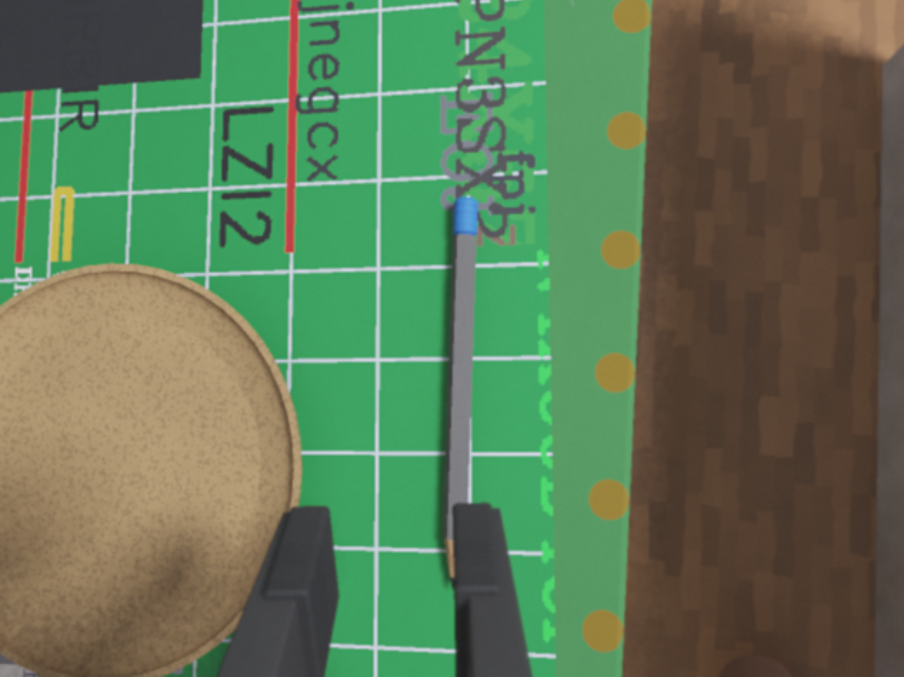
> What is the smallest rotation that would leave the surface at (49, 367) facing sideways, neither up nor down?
90°.
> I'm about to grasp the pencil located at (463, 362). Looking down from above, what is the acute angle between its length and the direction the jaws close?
87°.
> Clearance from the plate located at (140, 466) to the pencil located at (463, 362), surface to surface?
43mm.
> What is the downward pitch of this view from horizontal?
80°.
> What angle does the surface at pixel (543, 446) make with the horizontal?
2°.
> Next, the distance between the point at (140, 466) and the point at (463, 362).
111mm.
